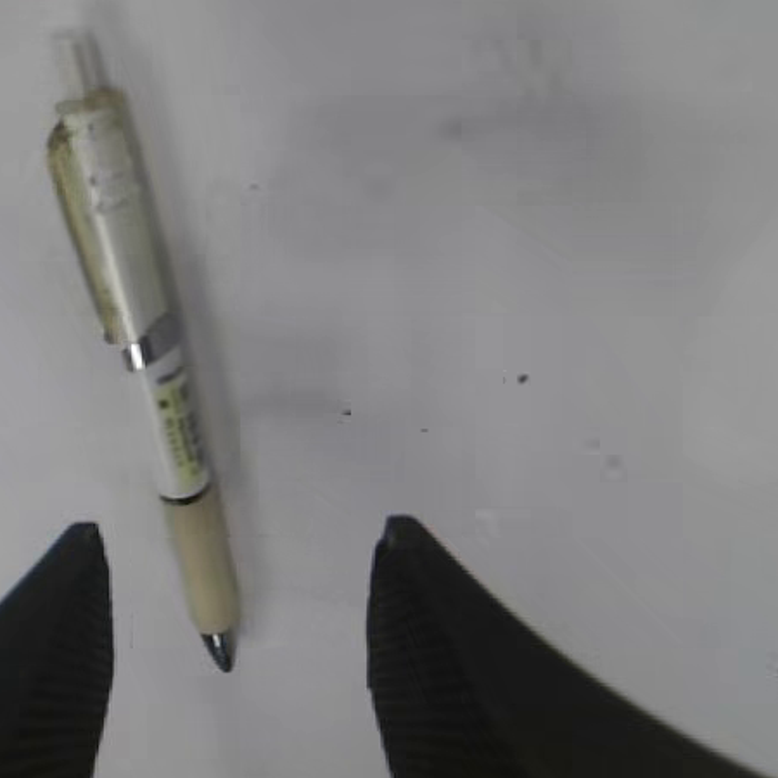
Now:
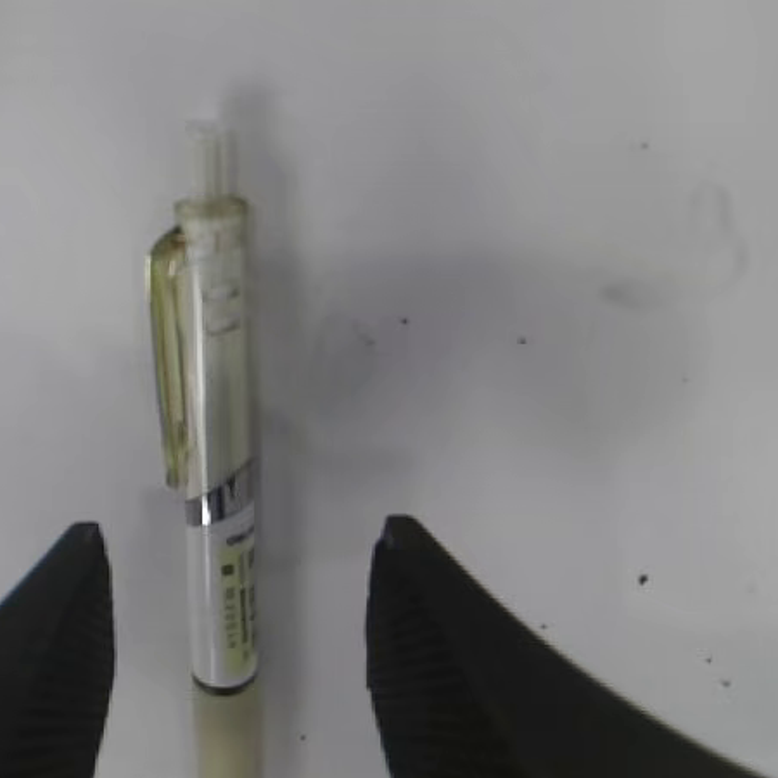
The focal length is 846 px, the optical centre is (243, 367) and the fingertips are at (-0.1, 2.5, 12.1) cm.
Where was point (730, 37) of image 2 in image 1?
out of view
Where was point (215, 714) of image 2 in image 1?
[179, 519]
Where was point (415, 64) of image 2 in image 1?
out of view
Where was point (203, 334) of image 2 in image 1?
[100, 212]
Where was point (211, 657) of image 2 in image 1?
[167, 475]
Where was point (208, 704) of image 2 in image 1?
[172, 511]
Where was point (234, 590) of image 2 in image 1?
[172, 420]
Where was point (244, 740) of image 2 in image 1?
[209, 536]
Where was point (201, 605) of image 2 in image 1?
[150, 435]
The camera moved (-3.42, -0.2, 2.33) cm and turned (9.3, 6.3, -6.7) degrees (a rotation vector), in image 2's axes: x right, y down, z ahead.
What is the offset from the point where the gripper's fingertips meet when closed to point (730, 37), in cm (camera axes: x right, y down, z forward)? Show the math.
Same point in image 1: out of view, so can't triangulate
Estimated depth: about 12.0 cm
Right of the camera = (x - centre x) * depth / focal length = (730 - 243) * 12.0 / 846 = 6.9 cm
Down from the camera = (y - centre y) * depth / focal length = (37 - 367) * 12.0 / 846 = -4.7 cm
From the fingertips = (right, down, depth) - fingertips = (6.9, -4.7, 12.0) - (-0.1, 2.5, 12.1) = (7.0, -7.2, -0.1) cm
Between the fingers? no
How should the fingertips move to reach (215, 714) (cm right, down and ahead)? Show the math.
Same point in image 1: (179, 519)
Lens distortion: small
Without the rotation = (179, 519) rotated by (-9.3, -6.3, 6.7) degrees = (53, 655)
Parallax in x = 53 - 215 = -162 px
Pixels from centre = 53 - 243 = -190 px
Depth = (focal length * move right - pixels from centre * move ahead) / parallax = (846 * (-3.42) - (-190) * 2.33) / (-162) = (-2893.32 - (-442.7)) / (-162) = -2450.62 / (-162) = 15.1 cm
Right of the camera = (x - centre x) * depth / focal length = (215 - 243) * 15.1 / 846 = -0.5 cm
Down from the camera = (y - centre y) * depth / focal length = (714 - 367) * 15.1 / 846 = 6.2 cm
From the fingertips = (right, down, depth) - fingertips = (-0.5, 6.2, 15.1) - (-0.1, 2.5, 12.1) = (-0.4, 3.7, 3.0) cm
Between the fingers? no
